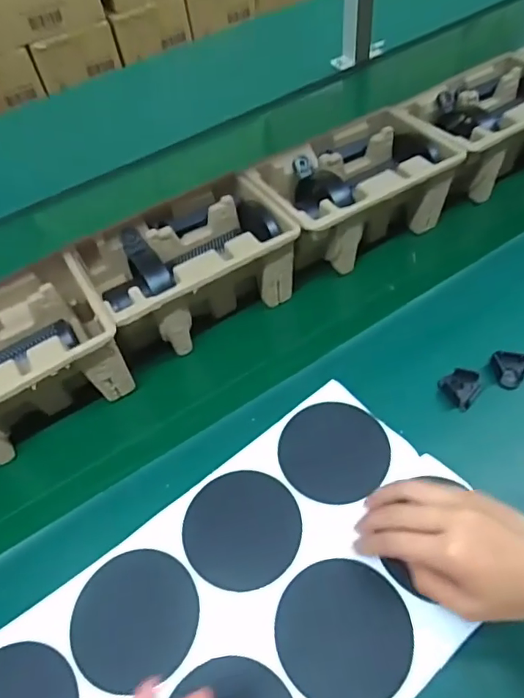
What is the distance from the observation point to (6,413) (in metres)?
0.511

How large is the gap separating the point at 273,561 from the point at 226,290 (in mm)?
316

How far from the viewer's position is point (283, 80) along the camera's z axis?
100.8 centimetres

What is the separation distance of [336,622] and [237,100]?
3.203 ft

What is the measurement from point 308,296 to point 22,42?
56.49 inches

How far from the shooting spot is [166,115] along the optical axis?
1.050m

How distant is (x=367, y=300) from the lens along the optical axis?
0.679 meters

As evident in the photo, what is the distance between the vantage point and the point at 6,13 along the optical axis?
57.33 inches

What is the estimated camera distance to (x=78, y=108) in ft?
3.343

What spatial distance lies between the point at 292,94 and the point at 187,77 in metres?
0.216

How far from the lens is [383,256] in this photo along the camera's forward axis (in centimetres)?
68.0

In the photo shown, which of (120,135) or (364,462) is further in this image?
(120,135)

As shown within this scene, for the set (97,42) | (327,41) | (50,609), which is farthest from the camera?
(97,42)

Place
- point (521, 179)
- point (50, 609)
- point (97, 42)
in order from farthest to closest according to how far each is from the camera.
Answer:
point (97, 42)
point (521, 179)
point (50, 609)

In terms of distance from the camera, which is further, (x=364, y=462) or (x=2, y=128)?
(x=2, y=128)

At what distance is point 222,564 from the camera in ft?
1.289

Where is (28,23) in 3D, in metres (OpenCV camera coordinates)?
(-0.689, -0.962, 1.503)

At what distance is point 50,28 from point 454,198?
4.769 ft

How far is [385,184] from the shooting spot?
559mm

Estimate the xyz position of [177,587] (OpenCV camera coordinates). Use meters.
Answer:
(-0.064, 0.180, 0.384)

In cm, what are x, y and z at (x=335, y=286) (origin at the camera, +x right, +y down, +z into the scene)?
(9.5, -8.1, 65.9)

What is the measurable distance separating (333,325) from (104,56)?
59.47 inches

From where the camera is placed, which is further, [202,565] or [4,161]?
[4,161]
